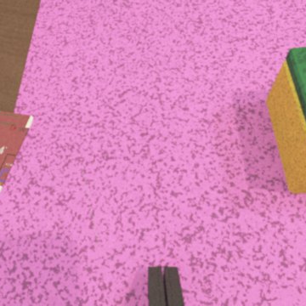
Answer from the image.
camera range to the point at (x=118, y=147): 158mm
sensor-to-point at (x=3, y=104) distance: 180mm
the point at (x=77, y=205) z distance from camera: 144mm
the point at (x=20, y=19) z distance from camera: 218mm
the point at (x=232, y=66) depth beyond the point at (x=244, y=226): 44mm
